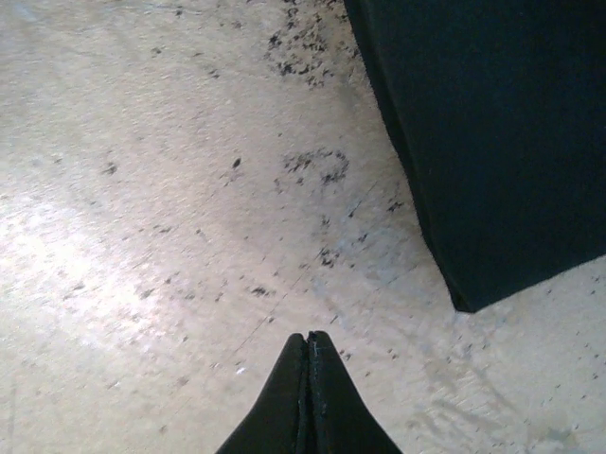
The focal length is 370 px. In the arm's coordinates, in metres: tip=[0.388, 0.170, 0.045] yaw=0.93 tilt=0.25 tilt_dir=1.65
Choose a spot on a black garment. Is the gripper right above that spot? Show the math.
Black garment: at (489, 85)
Spot straight below the gripper: (288, 285)
Gap right in the image ≈ 0.060 m
Gap up in the image ≈ 0.066 m
Image right, in the arm's axes = (cos(yaw), sin(yaw)) = (cos(0.93), sin(0.93)) = (0.598, 0.802)
Image up, in the arm's axes = (-sin(yaw), cos(yaw)) = (-0.802, 0.598)
Move = gap right * image right + gap up * image up = 0.060 * (0.598, 0.802) + 0.066 * (-0.802, 0.598) = (-0.017, 0.088) m
Target = tip + move = (0.388, 0.170) + (-0.017, 0.088) = (0.371, 0.258) m
Length of the move = sqrt((-0.017)^2 + 0.088^2) = 0.090 m
Lined up (within 0.02 m)? 0.090 >= 0.02, so no
